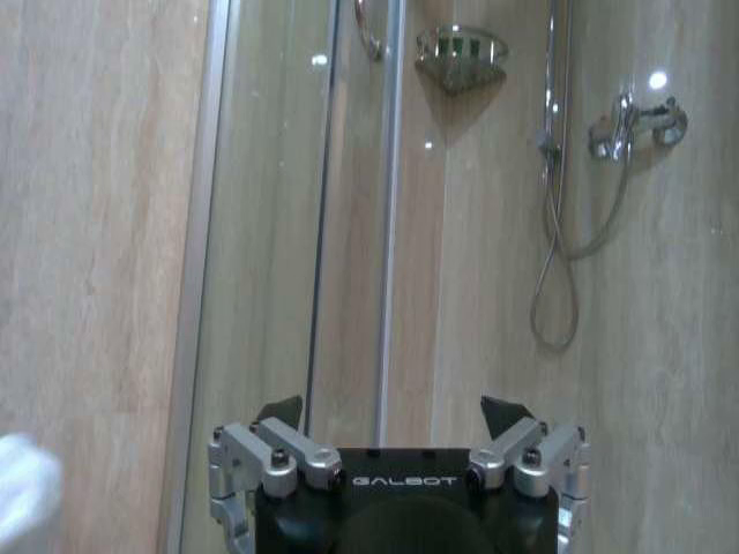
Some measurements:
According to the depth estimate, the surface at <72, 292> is 58.1 cm from the camera.
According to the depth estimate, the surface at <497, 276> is 114.6 cm from the camera.
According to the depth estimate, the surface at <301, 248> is 49.8 cm from the camera.
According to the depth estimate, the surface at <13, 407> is 53.7 cm from the camera.
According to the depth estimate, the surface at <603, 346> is 94.4 cm from the camera.
